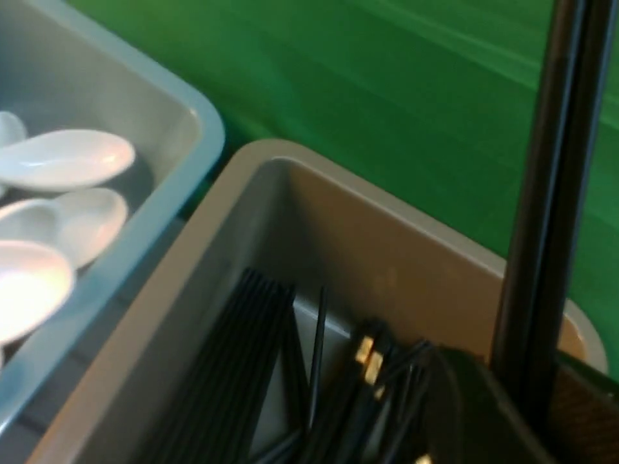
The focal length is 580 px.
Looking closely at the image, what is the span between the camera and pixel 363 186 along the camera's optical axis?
12.02 inches

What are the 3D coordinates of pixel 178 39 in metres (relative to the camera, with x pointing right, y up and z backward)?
(-0.068, 0.099, -0.302)

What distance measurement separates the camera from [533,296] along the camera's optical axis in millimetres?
96

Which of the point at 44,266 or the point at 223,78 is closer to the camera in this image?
the point at 44,266

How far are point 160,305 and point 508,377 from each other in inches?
6.47

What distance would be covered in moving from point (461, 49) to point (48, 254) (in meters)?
0.186

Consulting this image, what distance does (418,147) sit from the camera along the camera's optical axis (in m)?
0.294

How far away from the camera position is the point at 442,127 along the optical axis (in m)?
0.280

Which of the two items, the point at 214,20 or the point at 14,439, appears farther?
the point at 214,20

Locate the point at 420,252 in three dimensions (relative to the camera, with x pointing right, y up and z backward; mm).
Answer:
(59, -11, -315)

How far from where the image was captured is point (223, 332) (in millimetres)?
326

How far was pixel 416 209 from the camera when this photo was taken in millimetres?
323

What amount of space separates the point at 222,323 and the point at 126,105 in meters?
0.130

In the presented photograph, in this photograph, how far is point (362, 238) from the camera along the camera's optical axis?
0.321 m

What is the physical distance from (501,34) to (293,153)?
0.111m

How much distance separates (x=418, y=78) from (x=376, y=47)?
0.076 feet

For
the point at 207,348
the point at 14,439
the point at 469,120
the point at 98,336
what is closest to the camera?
the point at 14,439

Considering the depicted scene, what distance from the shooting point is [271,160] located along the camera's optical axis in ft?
0.970

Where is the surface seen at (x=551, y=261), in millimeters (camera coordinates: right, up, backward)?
(38, -5, -94)

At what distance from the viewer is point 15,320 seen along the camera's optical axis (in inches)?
8.25

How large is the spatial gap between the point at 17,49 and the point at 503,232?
278 millimetres

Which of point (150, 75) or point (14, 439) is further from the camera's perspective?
point (150, 75)

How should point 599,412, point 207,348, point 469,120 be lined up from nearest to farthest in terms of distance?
point 599,412
point 469,120
point 207,348
